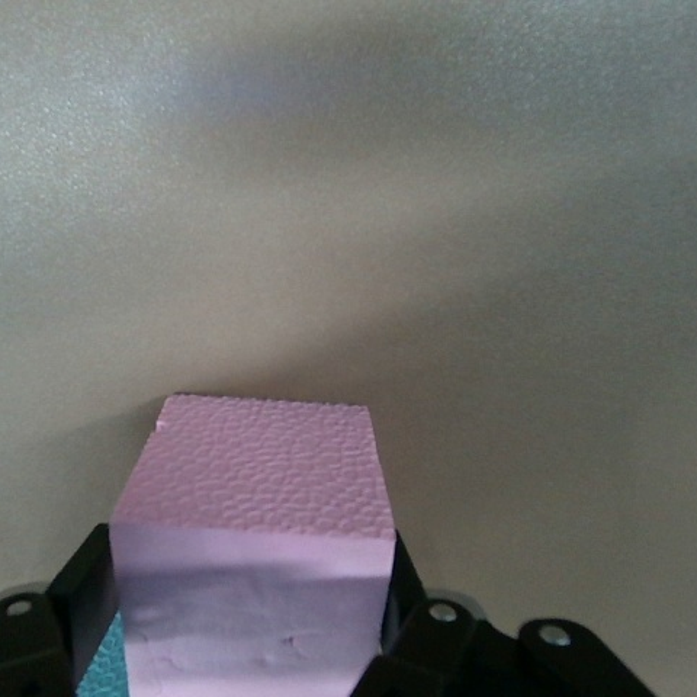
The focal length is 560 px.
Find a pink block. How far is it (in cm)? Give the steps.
Location: (253, 533)
Endpoints: (112, 545), (392, 545)
Size in the image = 392 − 112 = 280 px
True size ≈ 5.9 cm
Depth = focal length × true size / size in the image = 560 × 5.9 / 280 = 11.8 cm
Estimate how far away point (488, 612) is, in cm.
20.4
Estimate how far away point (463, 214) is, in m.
0.149
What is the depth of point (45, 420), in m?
0.174
